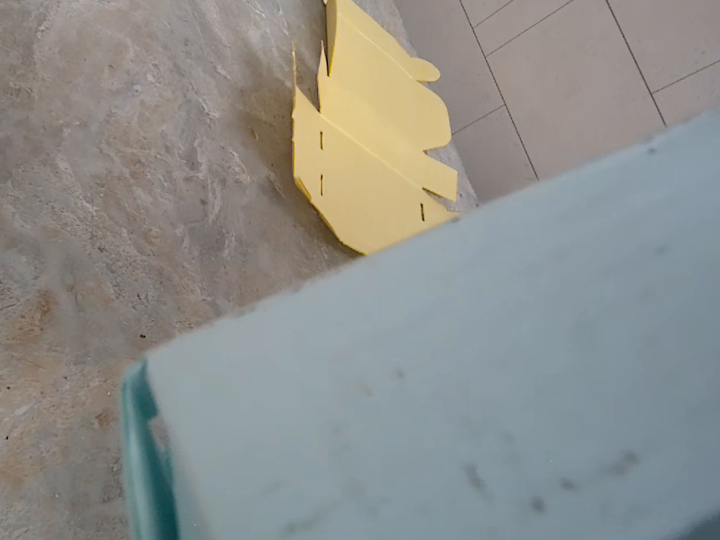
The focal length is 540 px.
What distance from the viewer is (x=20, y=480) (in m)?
0.211

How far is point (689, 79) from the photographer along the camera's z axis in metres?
0.655

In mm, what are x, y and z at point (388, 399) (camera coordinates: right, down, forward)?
(2, 14, 66)

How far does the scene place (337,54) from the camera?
53.7 cm

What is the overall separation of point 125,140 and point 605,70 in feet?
1.828

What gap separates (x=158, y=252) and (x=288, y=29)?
281mm

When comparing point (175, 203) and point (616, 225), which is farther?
point (175, 203)

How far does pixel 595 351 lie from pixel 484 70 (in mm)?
716

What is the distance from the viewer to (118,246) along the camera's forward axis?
11.35 inches

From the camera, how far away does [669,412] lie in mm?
74

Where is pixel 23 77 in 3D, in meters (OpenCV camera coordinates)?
(-0.191, -0.105, 0.269)

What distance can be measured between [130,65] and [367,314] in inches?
13.14

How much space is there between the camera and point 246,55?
439 millimetres

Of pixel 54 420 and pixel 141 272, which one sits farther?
pixel 141 272

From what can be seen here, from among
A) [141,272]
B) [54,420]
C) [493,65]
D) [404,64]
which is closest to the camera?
[54,420]

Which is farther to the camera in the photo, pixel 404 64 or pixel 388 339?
pixel 404 64

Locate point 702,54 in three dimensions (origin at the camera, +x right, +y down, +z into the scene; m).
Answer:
(0.316, -0.197, 0.647)

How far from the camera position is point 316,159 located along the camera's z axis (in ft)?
1.533

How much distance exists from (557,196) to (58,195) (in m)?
0.262

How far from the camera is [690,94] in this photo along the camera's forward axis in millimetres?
657

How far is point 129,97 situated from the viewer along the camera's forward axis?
326 millimetres

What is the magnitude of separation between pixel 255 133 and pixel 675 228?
1.192ft

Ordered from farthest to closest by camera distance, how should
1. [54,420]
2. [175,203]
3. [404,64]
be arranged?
[404,64] → [175,203] → [54,420]
